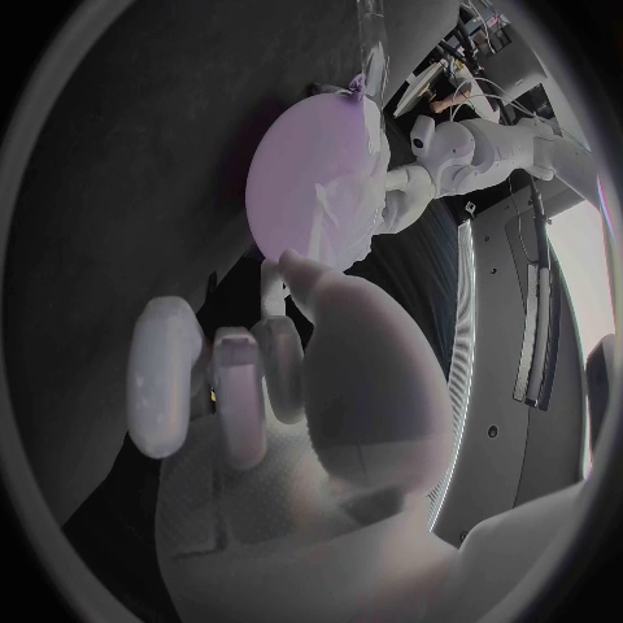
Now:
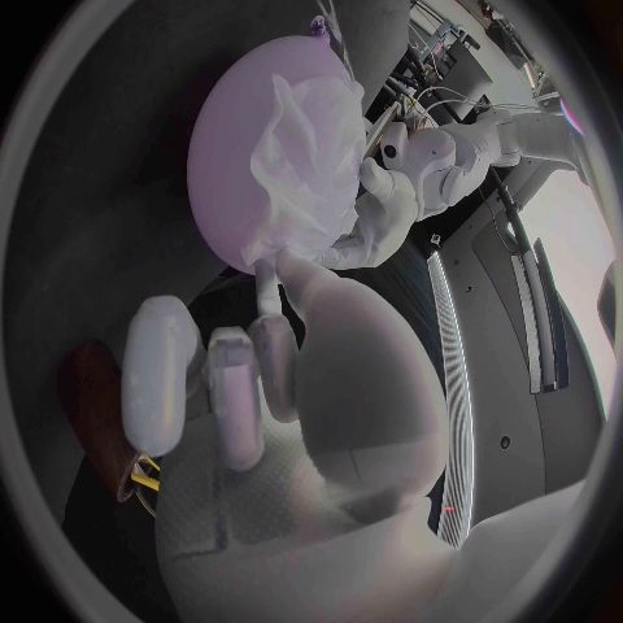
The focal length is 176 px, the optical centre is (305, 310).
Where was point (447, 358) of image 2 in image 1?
[459, 331]
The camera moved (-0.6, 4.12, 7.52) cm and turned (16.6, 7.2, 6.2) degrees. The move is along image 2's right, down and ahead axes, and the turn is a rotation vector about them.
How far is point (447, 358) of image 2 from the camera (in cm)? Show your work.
Same point in image 1: (459, 331)
Lens distortion: too large to triangulate
Depth by eye ~ 134.5 cm
